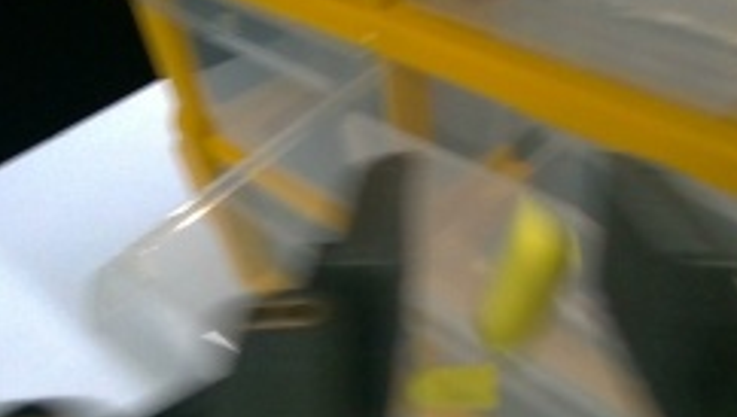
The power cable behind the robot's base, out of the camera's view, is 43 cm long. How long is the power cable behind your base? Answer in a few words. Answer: 43 cm
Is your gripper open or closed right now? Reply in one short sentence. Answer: My gripper is open.
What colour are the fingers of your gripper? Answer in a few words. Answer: Black or dark grey
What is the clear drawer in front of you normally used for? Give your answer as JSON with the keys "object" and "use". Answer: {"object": "clear drawer", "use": "storing small items"}
If I'm looking through this camera, how far away is the open drawer at (x=242, y=208) in cm? Answer: 16.3cm or so.
